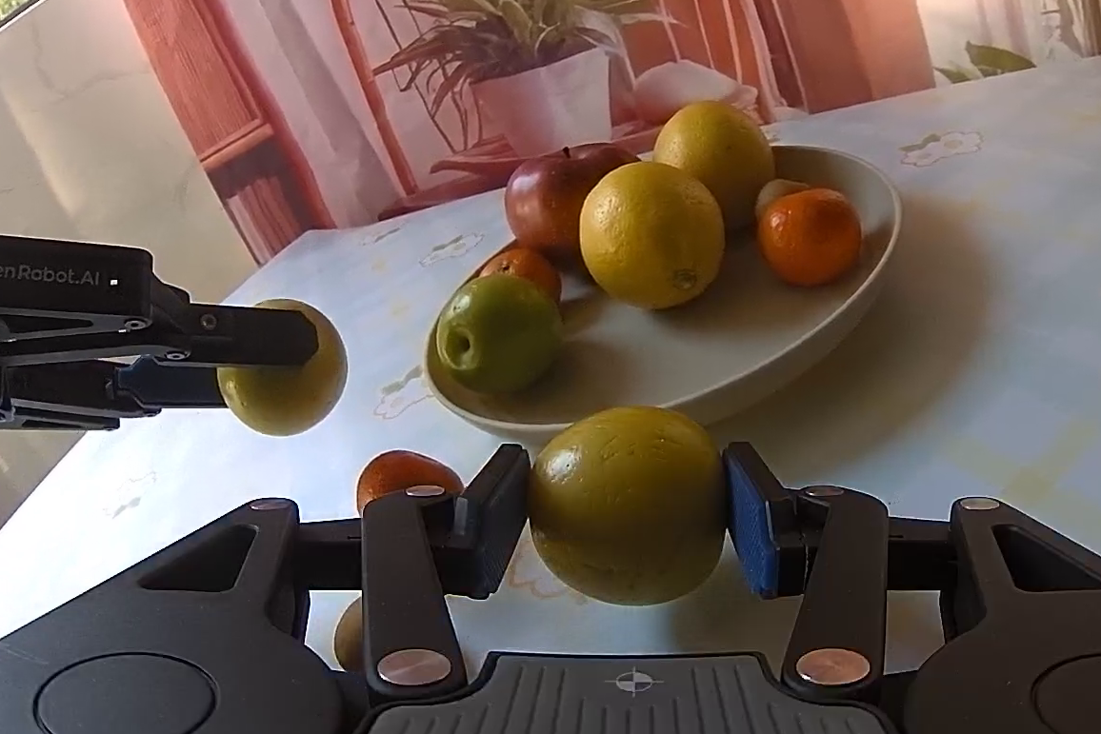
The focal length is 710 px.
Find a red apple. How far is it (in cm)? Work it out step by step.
Position in the image: (550, 188)
Opposite edges: (526, 247), (588, 144)
Span in the image = √((588 − 526)² + (247 − 144)²) = 120 px
True span ≈ 5.6 cm
Depth = focal length × true span ÷ span in the image = 710 × 5.6 ÷ 120 = 33.1 cm
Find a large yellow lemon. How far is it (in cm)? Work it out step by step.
Position in the image: (650, 226)
Opposite edges: (652, 163), (652, 308)
Span in the image = 308 − 163 = 145 px
True span ≈ 5.5 cm
Depth = focal length × true span ÷ span in the image = 710 × 5.5 ÷ 145 = 26.9 cm
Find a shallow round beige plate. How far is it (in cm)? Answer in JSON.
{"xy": [708, 359], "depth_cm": 25.3}
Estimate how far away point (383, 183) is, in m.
0.743
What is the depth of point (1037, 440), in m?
0.166
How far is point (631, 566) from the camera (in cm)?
11.6
